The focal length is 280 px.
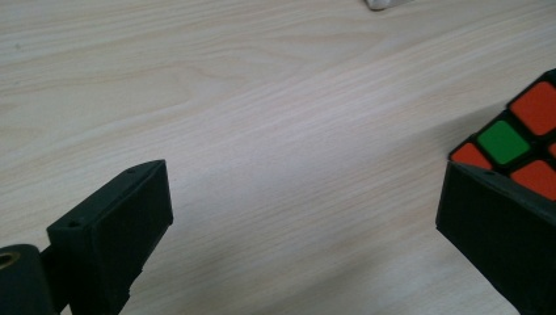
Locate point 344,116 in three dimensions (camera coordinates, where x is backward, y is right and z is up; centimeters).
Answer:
(-15.1, 3.6, 2.2)

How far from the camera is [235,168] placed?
13.4cm

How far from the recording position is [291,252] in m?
0.12

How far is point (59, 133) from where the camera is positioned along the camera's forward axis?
13.8 cm

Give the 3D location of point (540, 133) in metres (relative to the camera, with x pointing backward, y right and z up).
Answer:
(-0.104, 0.098, 0.009)

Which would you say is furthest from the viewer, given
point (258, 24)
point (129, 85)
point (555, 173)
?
point (258, 24)

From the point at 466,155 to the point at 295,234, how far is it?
0.08 m

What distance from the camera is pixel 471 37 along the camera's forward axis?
186 millimetres

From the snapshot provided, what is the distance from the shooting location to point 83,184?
12.7cm

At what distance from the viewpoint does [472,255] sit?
77 millimetres

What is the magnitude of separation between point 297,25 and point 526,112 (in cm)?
13.0

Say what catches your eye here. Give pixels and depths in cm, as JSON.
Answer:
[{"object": "cube", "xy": [518, 134], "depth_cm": 11.1}]

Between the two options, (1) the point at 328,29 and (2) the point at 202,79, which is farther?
(1) the point at 328,29

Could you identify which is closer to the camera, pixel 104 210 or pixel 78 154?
pixel 104 210

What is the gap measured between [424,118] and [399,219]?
2.40 inches

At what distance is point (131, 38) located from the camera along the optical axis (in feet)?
0.56

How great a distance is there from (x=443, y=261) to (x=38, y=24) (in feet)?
0.84

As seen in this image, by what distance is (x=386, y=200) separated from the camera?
130 millimetres
